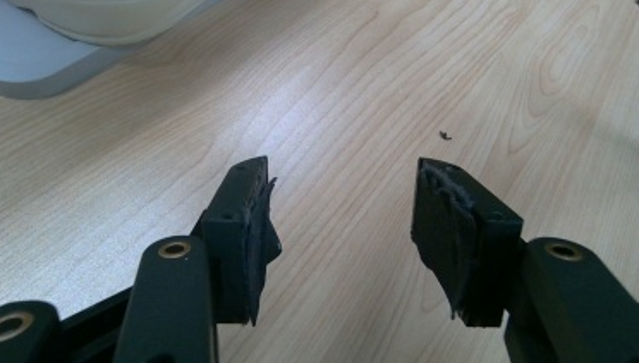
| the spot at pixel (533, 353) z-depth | 7 cm |
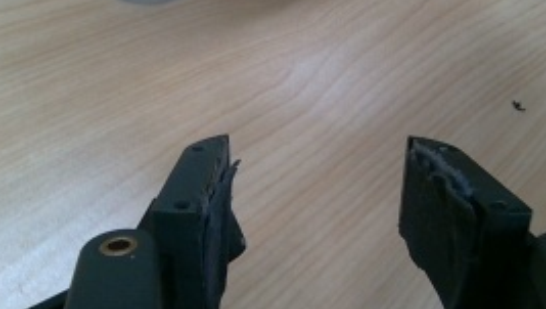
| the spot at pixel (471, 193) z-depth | 8 cm |
